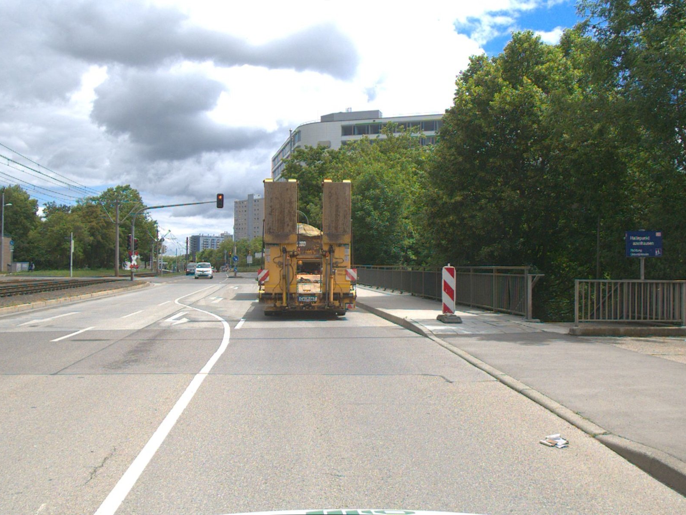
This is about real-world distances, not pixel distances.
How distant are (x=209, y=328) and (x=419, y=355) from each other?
645cm

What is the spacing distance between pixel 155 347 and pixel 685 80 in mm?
11271

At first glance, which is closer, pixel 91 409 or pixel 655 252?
pixel 91 409

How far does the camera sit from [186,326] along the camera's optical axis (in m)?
16.3

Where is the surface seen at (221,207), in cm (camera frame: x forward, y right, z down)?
(5234, -920, -359)

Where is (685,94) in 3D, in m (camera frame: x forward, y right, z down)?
(13.79, 6.74, -3.06)

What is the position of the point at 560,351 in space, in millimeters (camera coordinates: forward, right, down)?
(11446, 3557, 1464)

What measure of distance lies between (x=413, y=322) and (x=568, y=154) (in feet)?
26.7

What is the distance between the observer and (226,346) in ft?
40.0

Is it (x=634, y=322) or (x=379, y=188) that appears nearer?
(x=634, y=322)

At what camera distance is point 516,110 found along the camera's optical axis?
70.2 feet

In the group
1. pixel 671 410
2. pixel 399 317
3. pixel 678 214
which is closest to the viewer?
pixel 671 410

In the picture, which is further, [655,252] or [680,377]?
[655,252]

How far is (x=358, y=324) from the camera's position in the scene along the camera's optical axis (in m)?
16.8

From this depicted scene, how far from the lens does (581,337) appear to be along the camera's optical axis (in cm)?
1353

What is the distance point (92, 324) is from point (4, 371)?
7.93 m

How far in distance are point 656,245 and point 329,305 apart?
775cm

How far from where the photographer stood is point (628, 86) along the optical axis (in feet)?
48.1

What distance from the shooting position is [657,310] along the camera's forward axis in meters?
15.4

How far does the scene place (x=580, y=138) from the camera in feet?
63.3

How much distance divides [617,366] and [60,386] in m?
7.40

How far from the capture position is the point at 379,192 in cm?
5313

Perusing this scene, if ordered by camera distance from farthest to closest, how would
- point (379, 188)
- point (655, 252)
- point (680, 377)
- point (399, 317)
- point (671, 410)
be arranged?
point (379, 188), point (399, 317), point (655, 252), point (680, 377), point (671, 410)
